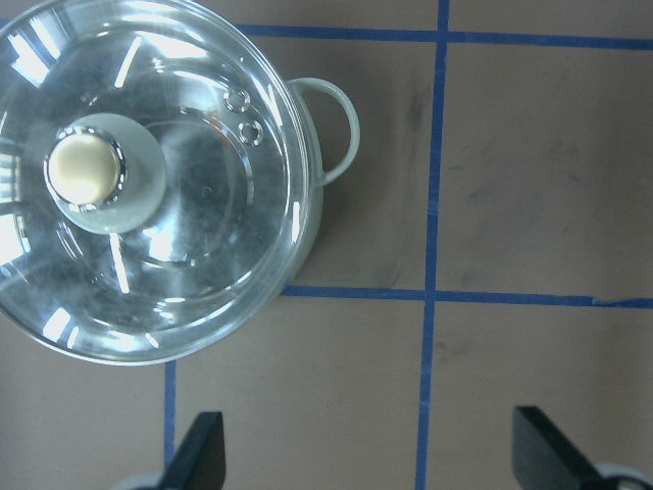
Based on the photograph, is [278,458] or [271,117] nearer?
[271,117]

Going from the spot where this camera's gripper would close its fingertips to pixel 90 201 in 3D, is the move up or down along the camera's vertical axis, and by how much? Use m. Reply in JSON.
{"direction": "up", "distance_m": 0.082}

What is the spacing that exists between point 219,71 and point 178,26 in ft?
0.128

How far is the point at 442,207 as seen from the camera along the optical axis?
442 mm

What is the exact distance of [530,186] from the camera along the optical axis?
0.441 m

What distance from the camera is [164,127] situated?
0.357 m

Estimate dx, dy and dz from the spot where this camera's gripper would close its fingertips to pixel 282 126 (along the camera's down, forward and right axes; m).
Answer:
(-0.135, 0.145, -0.043)

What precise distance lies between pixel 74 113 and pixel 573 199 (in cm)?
43.5

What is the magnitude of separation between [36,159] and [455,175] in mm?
345

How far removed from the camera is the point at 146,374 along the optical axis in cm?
45.2

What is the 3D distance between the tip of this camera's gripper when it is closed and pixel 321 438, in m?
0.323

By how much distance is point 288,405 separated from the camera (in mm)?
453

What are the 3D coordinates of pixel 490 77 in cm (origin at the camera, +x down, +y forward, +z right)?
(-15.2, 43.5, 14.5)

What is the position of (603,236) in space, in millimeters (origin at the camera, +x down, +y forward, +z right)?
(-5, 443, 255)

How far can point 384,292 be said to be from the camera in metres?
0.447

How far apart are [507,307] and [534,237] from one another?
0.071m

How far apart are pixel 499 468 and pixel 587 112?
13.70 inches

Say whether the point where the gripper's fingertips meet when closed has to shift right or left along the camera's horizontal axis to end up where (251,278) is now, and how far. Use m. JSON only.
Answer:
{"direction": "left", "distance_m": 0.066}

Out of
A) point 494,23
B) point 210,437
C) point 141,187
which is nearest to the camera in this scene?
point 210,437

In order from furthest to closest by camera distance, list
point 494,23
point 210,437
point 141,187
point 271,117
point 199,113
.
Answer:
point 494,23 > point 199,113 > point 271,117 > point 141,187 > point 210,437

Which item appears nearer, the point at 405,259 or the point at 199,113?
the point at 199,113

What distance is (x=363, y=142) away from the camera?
0.438 meters

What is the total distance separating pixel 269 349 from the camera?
0.450 m

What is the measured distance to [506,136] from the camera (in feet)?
1.437

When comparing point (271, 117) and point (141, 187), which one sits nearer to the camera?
point (141, 187)

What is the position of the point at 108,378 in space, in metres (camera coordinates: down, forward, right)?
(0.131, 0.452, -0.215)

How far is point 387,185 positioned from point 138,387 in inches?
12.05
